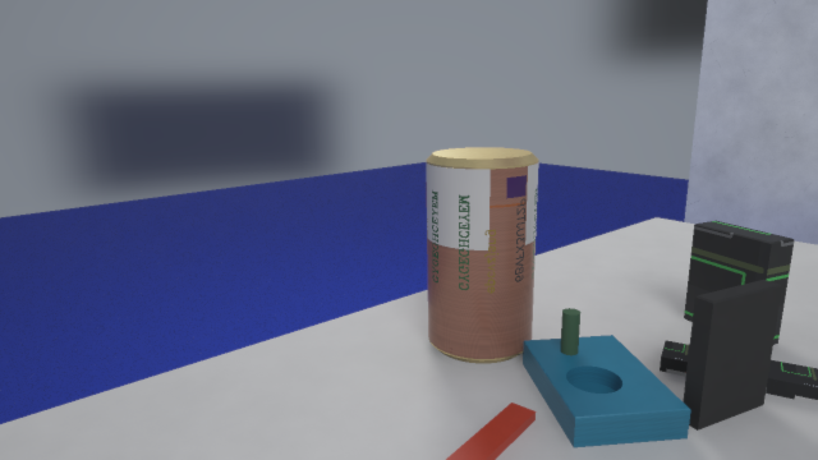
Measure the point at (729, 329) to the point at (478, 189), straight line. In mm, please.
About 136 mm.
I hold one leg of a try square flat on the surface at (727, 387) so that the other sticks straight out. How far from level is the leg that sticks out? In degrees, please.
About 0°.
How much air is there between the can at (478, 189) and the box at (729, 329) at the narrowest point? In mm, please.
About 93 mm.
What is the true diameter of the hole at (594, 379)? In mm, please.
About 27 mm.
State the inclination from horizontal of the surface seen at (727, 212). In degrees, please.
About 90°.
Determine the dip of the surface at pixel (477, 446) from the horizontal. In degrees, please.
About 0°.
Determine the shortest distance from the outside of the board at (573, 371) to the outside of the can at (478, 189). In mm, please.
About 5 mm.
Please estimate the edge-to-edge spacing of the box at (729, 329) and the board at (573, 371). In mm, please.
About 5 mm.
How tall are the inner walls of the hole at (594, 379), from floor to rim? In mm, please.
About 9 mm.
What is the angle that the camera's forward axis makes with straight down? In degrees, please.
About 76°.
